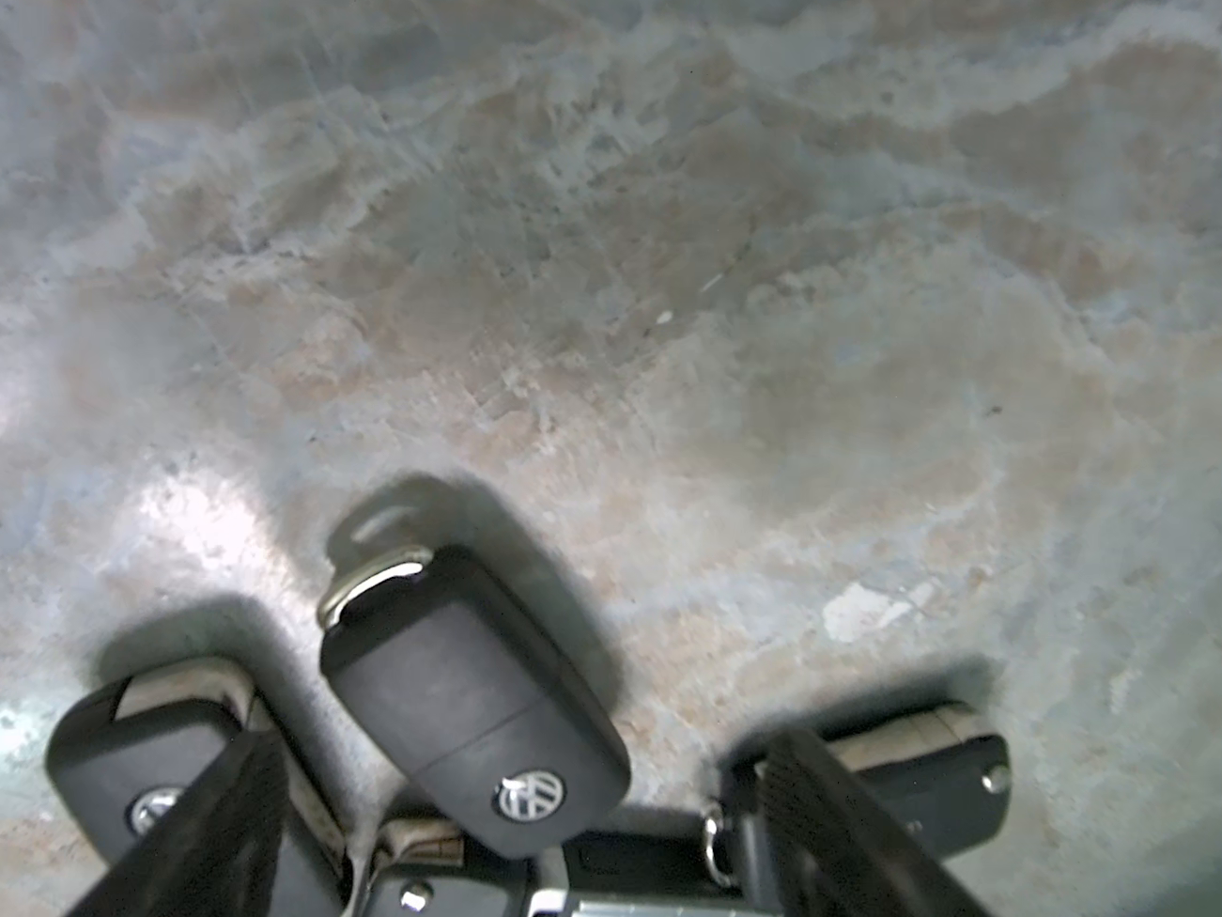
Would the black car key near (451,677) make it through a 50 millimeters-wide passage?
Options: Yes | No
Yes
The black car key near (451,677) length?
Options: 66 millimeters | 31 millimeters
66 millimeters
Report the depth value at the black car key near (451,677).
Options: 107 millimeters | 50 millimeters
107 millimeters
